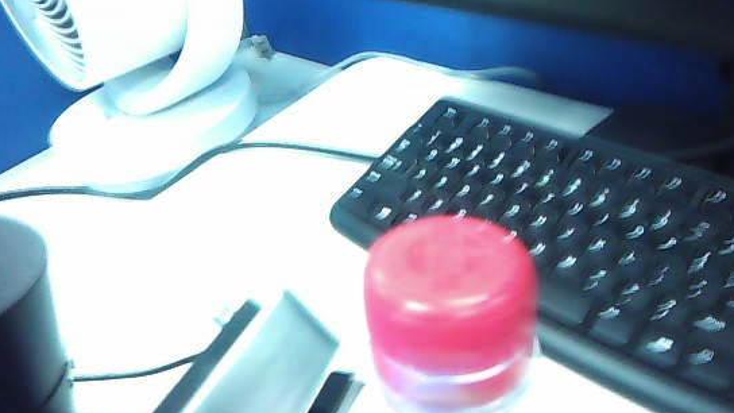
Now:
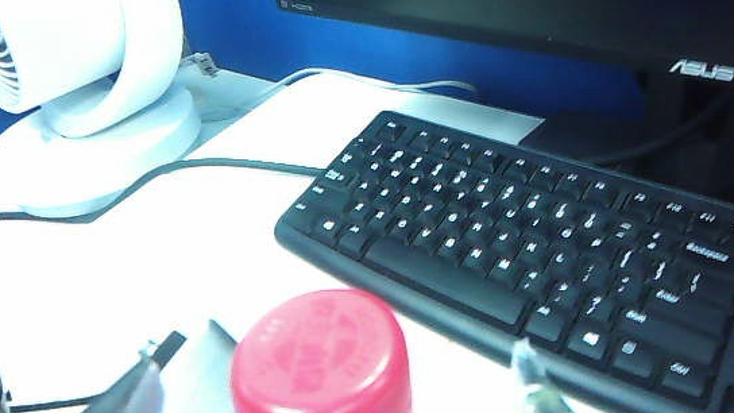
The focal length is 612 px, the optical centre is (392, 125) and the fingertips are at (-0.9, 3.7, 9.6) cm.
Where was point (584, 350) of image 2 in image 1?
[656, 355]
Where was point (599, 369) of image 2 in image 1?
[671, 375]
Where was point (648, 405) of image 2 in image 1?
out of view
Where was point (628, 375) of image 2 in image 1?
[701, 384]
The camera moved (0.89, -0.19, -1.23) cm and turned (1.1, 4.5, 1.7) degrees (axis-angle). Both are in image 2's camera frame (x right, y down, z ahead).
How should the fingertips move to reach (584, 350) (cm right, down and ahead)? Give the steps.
In image 1: (656, 355)
Lens distortion: small
Corrected for the turn = (656, 355) rotated by (-1.1, -4.5, -1.7) degrees = (609, 354)
Parallax in x = 609 - 584 = 25 px
Pixels from centre = 609 - 392 = 217 px
Depth = (focal length * move right - pixels from centre * move ahead) / parallax = (612 * 0.89 - 217 * (-1.23)) / 25 = (544.68 - (-266.91)) / 25 = 811.59 / 25 = 32.5 cm
Right of the camera = (x - centre x) * depth / focal length = (584 - 392) * 32.5 / 612 = 10.2 cm
Down from the camera = (y - centre y) * depth / focal length = (350 - 125) * 32.5 / 612 = 11.9 cm
Offset = (right, down, depth) - fingertips = (10.2, 11.9, 32.5) - (-0.9, 3.7, 9.6) = (11.1, 8.2, 22.9) cm
Between the fingers? no
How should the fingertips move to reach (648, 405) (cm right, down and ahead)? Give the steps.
In image 1: out of view, so can't triangulate
Estimated depth ≈ 30.3 cm
Right of the camera = (x - centre x) * depth / focal length = (648 - 392) * 30.3 / 612 = 12.7 cm
Down from the camera = (y - centre y) * depth / focal length = (405 - 125) * 30.3 / 612 = 13.9 cm
Offset = (right, down, depth) - fingertips = (12.7, 13.9, 30.3) - (-0.9, 3.7, 9.6) = (13.6, 10.2, 20.7) cm
Between the fingers? no
